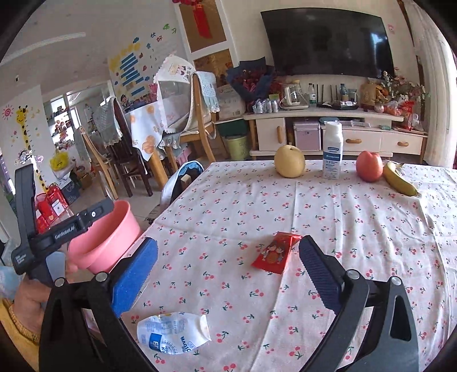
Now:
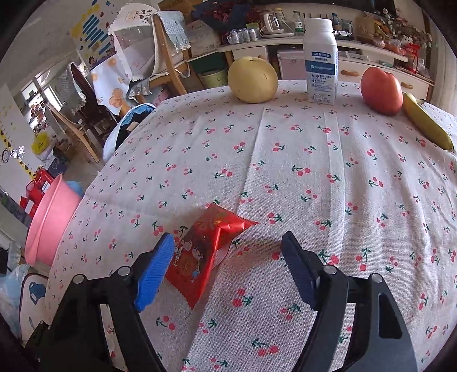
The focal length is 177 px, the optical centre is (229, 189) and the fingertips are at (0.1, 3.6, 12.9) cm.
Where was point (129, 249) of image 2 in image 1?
[221, 258]
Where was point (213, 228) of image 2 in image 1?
[288, 237]
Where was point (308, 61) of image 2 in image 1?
[325, 152]
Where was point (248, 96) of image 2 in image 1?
[286, 173]
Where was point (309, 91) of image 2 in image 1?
[323, 171]
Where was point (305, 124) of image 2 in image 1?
[321, 193]
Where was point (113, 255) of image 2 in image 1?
[206, 262]
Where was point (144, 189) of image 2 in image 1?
[224, 224]
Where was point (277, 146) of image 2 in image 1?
[307, 205]
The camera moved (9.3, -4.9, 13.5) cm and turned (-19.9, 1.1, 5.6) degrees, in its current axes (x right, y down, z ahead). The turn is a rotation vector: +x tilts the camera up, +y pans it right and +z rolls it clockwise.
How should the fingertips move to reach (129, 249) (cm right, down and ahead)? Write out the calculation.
In image 1: (221, 258)
Lens distortion: too large to triangulate
Estimated depth ≈ 15.5 cm
Right of the camera ≈ -10.5 cm
Down from the camera ≈ 6.3 cm
Offset = (right, down, depth) − fingertips = (-10.5, 6.3, 15.5) − (0.1, 3.6, 12.9) = (-10.6, 2.7, 2.6) cm
Between the fingers? no
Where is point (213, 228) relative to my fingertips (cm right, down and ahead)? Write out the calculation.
In image 1: (288, 237)
Lens distortion: too large to triangulate
Estimated depth ≈ 11.2 cm
Right of the camera = (x − centre x) × depth / focal length = (213 − 229) × 11.2 / 177 = -1.0 cm
Down from the camera = (y − centre y) × depth / focal length = (228 − 189) × 11.2 / 177 = 2.5 cm
Offset = (right, down, depth) − fingertips = (-1.0, 2.5, 11.2) − (0.1, 3.6, 12.9) = (-1.1, -1.1, -1.7) cm
Between the fingers? maybe
